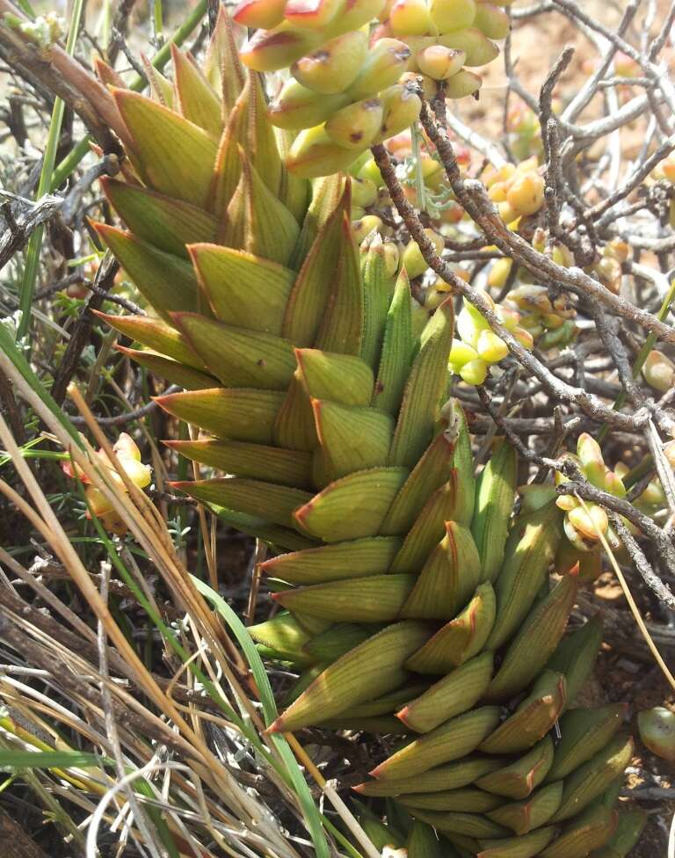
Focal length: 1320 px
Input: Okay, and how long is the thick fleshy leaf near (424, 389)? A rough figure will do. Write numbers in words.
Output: Three centimetres
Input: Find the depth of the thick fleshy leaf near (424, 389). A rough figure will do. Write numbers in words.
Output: Twenty-three centimetres
